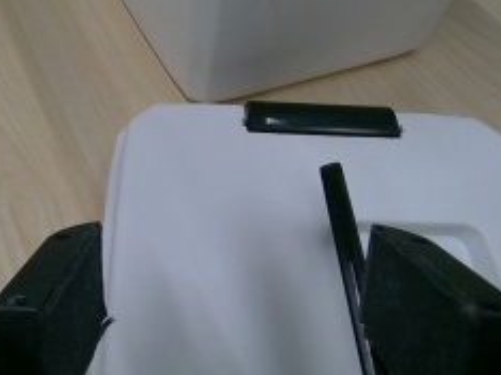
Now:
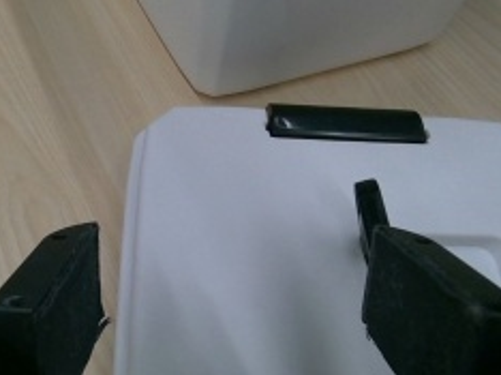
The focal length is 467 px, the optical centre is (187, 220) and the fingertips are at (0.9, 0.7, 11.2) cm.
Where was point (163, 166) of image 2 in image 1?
[143, 159]
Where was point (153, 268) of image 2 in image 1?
[131, 256]
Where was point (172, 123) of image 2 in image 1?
[153, 119]
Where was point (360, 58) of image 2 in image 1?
[348, 65]
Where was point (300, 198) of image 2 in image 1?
[276, 189]
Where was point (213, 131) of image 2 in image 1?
[193, 128]
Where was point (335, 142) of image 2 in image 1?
[311, 136]
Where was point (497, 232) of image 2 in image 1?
[470, 221]
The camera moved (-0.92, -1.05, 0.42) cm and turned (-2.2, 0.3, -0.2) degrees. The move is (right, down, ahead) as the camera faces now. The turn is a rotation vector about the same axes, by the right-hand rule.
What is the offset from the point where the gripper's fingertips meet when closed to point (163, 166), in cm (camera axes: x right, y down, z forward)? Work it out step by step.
In image 1: (143, 159)
Lens distortion: small
Corrected for the turn = (143, 159) rotated by (2.2, -0.3, 0.2) degrees = (141, 140)
Disparity in y = 140 − 166 = -26 px
Pixels from centre = 140 − 220 = -80 px
Depth = (focal length × move down − pixels from centre × move ahead) / disparity = (467 × (-1.05) − (-80) × 0.42) / (-26) = (-490.35 − (-33.6)) / (-26) = -456.75 / (-26) = 17.6 cm
Right of the camera = (x − centre x) × depth / focal length = (163 − 187) × 17.6 / 467 = -0.9 cm
Down from the camera = (y − centre y) × depth / focal length = (166 − 220) × 17.6 / 467 = -2.0 cm
Offset = (right, down, depth) − fingertips = (-0.9, -2.0, 17.6) − (0.9, 0.7, 11.2) = (-1.8, -2.7, 6.4) cm
Is that point where the fingertips would close? no
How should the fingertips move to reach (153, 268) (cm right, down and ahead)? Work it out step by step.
In image 1: (131, 256)
Lens distortion: small
Corrected for the turn = (131, 256) rotated by (2.2, -0.3, 0.2) degrees = (129, 238)
Disparity in y = 238 − 268 = -30 px
Pixels from centre = 238 − 220 = 18 px
Depth = (focal length × move down − pixels from centre × move ahead) / disparity = (467 × (-1.05) − 18 × 0.42) / (-30) = (-490.35 − 7.56) / (-30) = -497.91 / (-30) = 16.6 cm
Right of the camera = (x − centre x) × depth / focal length = (153 − 187) × 16.6 / 467 = -1.2 cm
Down from the camera = (y − centre y) × depth / focal length = (268 − 220) × 16.6 / 467 = 1.7 cm
Offset = (right, down, depth) − fingertips = (-1.2, 1.7, 16.6) − (0.9, 0.7, 11.2) = (-2.1, 1.0, 5.4) cm
Is that point where the fingertips would close? no
